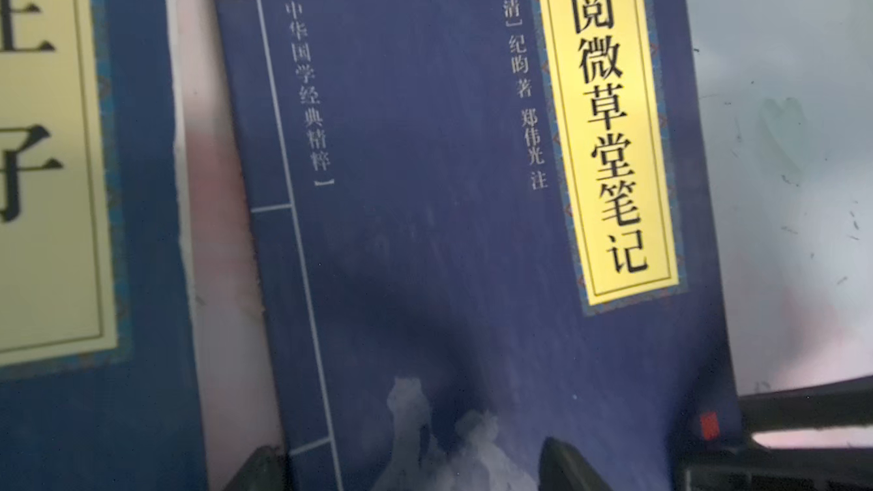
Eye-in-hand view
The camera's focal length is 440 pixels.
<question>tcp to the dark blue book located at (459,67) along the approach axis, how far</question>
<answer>Still 5.9 cm.</answer>
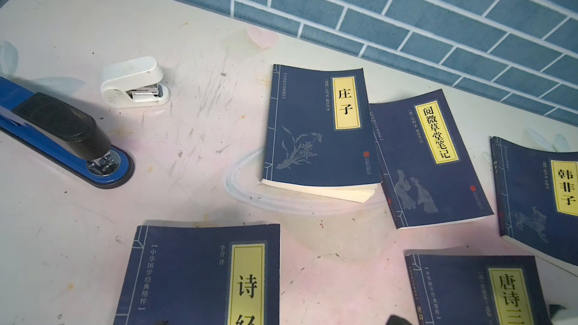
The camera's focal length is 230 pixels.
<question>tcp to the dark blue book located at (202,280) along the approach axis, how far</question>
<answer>Still 7.5 cm.</answer>
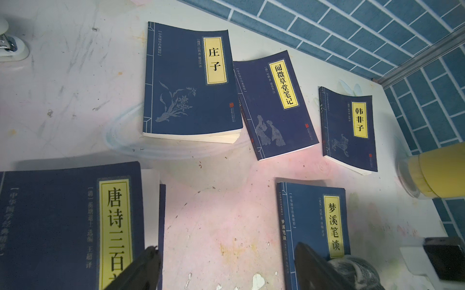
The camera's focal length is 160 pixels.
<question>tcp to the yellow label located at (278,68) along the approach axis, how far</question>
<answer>Still 28.9 cm.</answer>
